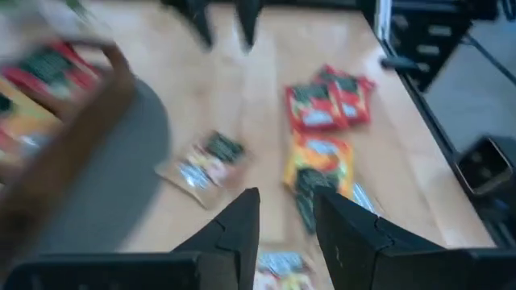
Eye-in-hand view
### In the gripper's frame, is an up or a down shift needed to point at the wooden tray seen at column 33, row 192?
Down.

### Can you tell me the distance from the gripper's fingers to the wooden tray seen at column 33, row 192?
20.7 centimeters.

